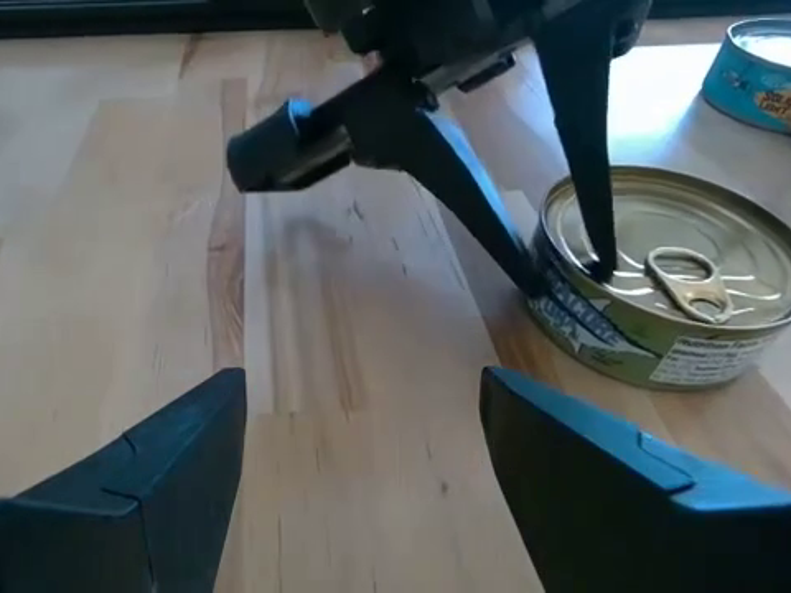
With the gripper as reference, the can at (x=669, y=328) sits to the right.
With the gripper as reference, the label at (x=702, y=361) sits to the right.
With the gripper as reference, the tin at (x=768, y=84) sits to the right.
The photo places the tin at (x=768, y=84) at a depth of 29.1 cm.
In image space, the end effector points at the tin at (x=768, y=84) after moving up.
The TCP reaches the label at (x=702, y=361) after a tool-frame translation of 10.8 cm right, 2.0 cm down and 5.1 cm forward.
